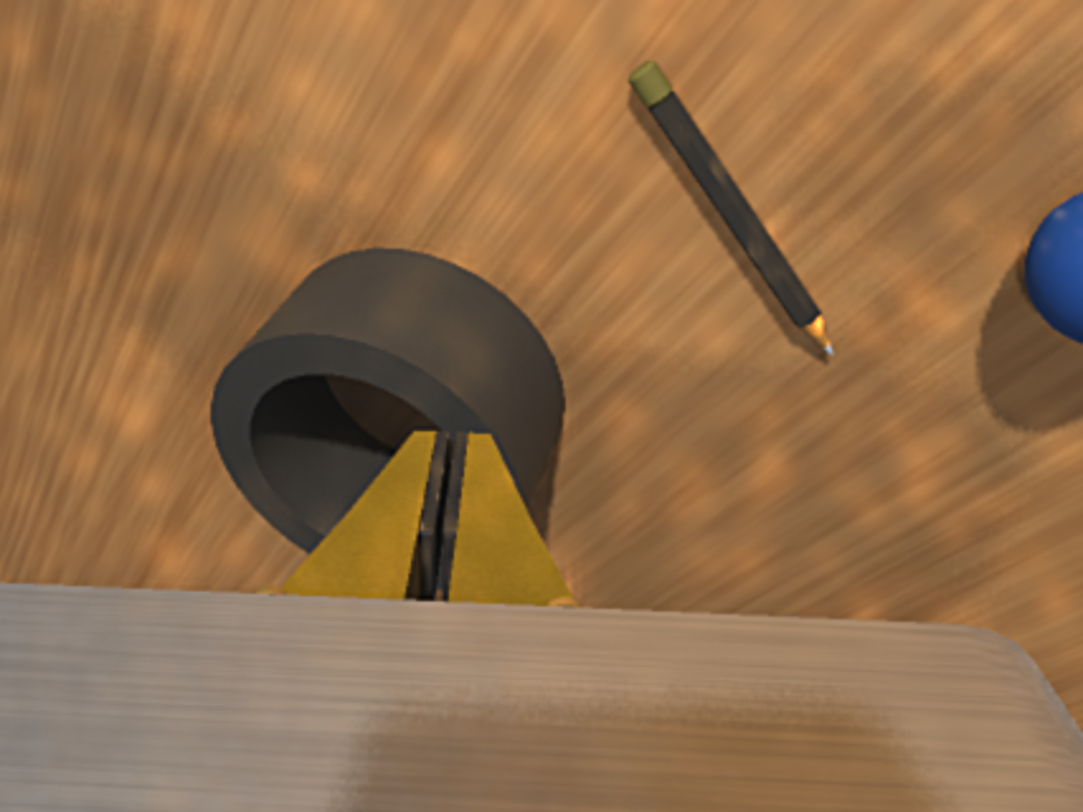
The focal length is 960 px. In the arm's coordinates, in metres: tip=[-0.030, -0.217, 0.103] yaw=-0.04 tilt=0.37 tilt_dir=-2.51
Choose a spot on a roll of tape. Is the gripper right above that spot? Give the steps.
Roll of tape: at (391, 343)
Where the gripper would land: (606, 171)
Offset right in the picture ≈ -0.046 m
Offset up in the picture ≈ -0.039 m
Picture right, in the arm's axes = (cos(yaw), sin(yaw)) = (cos(-0.04), sin(-0.04)) = (0.999, -0.040)
Picture up, in the arm's axes = (-sin(yaw), cos(yaw)) = (0.040, 0.999)
Move = offset right × picture right + offset up × picture up = -0.046 × (0.999, -0.040) + (-0.039) × (0.040, 0.999) = (-0.048, -0.037) m
Goal = tip + move = (-0.030, -0.217) + (-0.048, -0.037) = (-0.078, -0.254) m
Length of the move = √((-0.048)² + (-0.037)²) = 0.061 m
Lined up (within 0.02 m)? 0.061 ≥ 0.02, so no
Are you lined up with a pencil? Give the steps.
Pencil: at (729, 199)
Where the gripper would land: (606, 171)
Offset right in the picture ≈ 0.033 m
Offset up in the picture ≈ 0.001 m
Picture right, in the arm's axes = (cos(yaw), sin(yaw)) = (cos(-0.04), sin(-0.04)) = (0.999, -0.040)
Picture up, in the arm's axes = (-sin(yaw), cos(yaw)) = (0.040, 0.999)
Move = offset right × picture right + offset up × picture up = 0.033 × (0.999, -0.040) + 0.001 × (0.040, 0.999) = (0.033, 0.000) m
Goal = tip + move = (-0.030, -0.217) + (0.033, 0.000) = (0.003, -0.217) m
Length of the move = √(0.033² + 0.000²) = 0.033 m
Lined up (within 0.02 m)? 0.033 ≥ 0.02, so no
